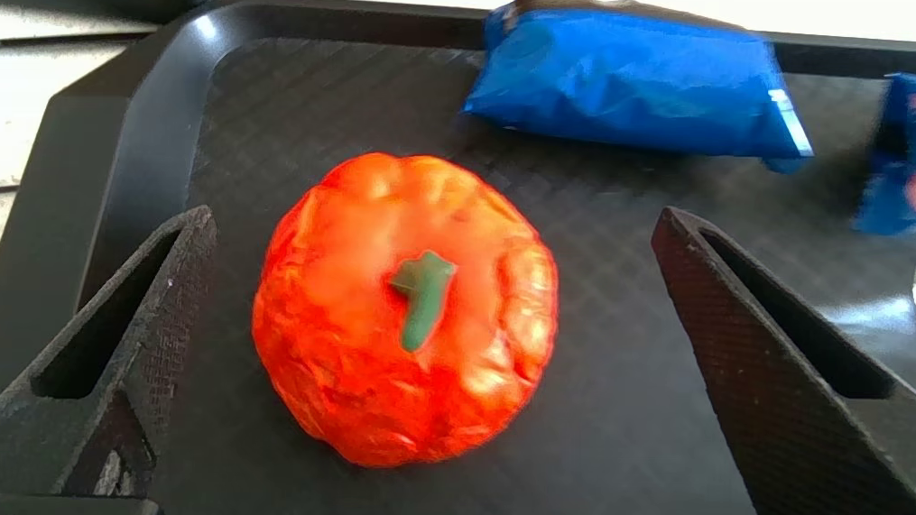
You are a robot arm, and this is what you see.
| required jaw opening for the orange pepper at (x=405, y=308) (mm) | 74 |
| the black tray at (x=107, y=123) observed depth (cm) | 18 |
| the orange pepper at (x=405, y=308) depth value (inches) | 5 |
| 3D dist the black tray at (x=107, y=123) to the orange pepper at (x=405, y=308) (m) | 0.12 |
